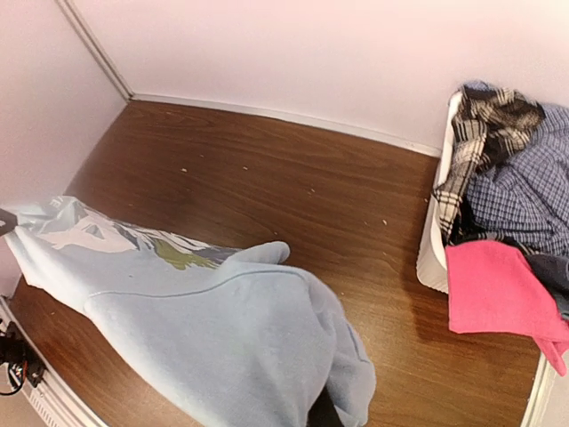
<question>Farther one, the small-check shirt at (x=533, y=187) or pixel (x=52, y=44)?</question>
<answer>Pixel (x=52, y=44)</answer>
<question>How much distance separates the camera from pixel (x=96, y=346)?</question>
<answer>0.459 meters</answer>
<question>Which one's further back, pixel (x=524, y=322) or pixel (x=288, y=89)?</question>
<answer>Pixel (x=288, y=89)</answer>
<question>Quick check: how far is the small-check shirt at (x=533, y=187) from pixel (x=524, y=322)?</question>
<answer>0.173 meters</answer>
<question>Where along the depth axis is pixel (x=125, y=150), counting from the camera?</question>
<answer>0.681 meters</answer>
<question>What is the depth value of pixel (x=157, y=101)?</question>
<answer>0.748 meters</answer>
